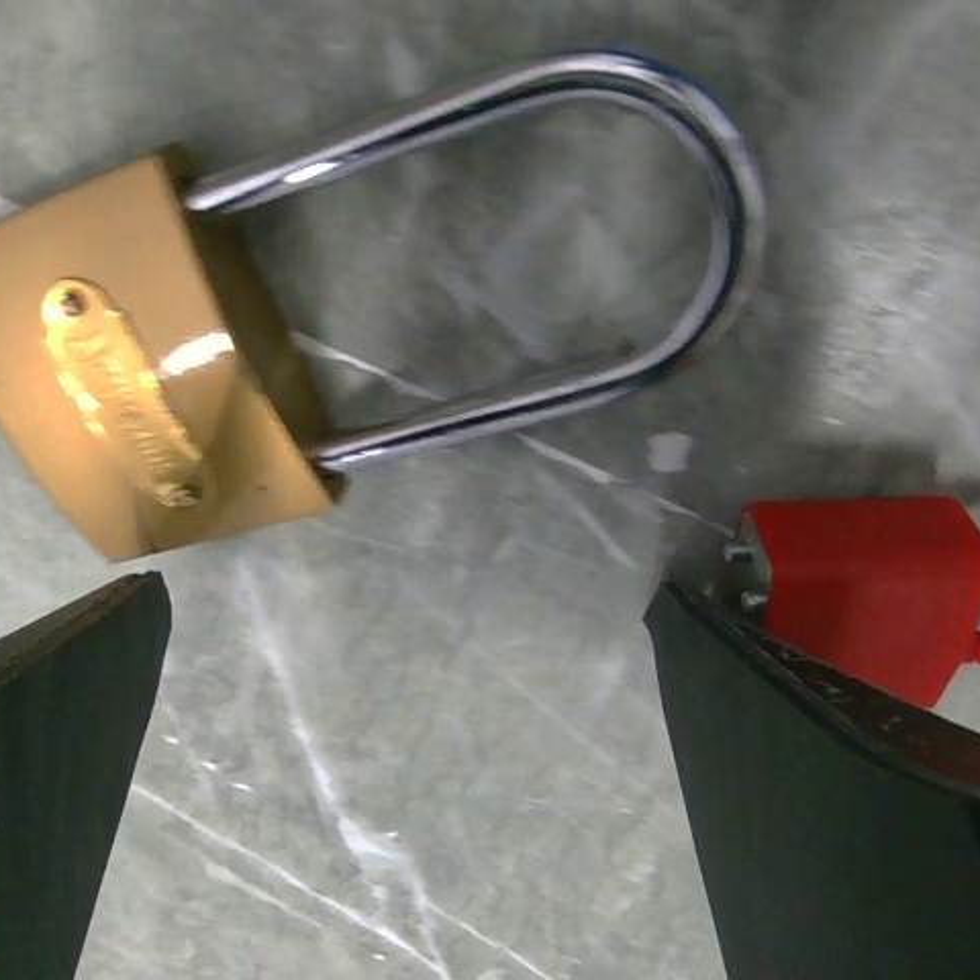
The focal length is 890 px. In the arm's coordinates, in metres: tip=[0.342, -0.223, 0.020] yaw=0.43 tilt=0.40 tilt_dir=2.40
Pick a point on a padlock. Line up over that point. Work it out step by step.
Padlock: pixel (101, 301)
Where the gripper would land: (419, 568)
Error right in the image ≈ -0.040 m
Error up in the image ≈ 0.051 m
Image right, in the arm's axes = (cos(yaw), sin(yaw)) = (cos(0.43), sin(0.43)) = (0.909, 0.417)
Image up, in the arm's axes = (-sin(yaw), cos(yaw)) = (-0.417, 0.909)
Move = error right × image right + error up × image up = -0.040 × (0.909, 0.417) + 0.051 × (-0.417, 0.909) = (-0.058, 0.030) m
New position = tip + move = (0.342, -0.223) + (-0.058, 0.030) = (0.284, -0.193) m
Distance to move = √((-0.058)² + 0.030²) = 0.065 m
Lined up to begin with (within 0.02 m)? 0.065 ≥ 0.02, so no
